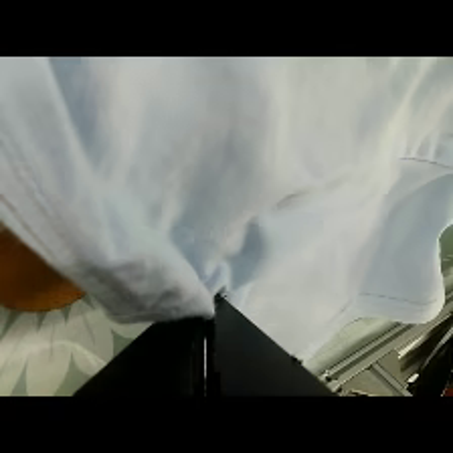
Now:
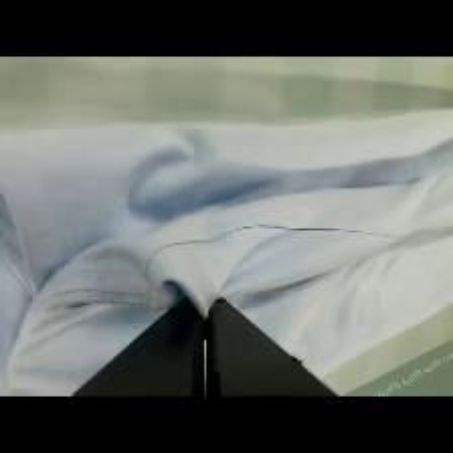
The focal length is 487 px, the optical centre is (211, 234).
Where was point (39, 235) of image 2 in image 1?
out of view
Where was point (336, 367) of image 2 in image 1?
out of view
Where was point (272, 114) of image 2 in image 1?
out of view
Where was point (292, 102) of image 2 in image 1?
out of view
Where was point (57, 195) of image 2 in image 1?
out of view
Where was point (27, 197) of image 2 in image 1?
out of view
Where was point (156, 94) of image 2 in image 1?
out of view
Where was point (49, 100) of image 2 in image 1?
out of view
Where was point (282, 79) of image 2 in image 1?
out of view
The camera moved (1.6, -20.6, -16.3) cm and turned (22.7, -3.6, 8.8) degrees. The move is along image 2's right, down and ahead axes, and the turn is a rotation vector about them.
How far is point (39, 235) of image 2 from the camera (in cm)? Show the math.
Same point in image 1: out of view, so can't triangulate
Depth by eye ~ 18.5 cm
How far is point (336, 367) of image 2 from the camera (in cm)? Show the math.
Same point in image 1: out of view, so can't triangulate
Depth by eye ~ 33.5 cm
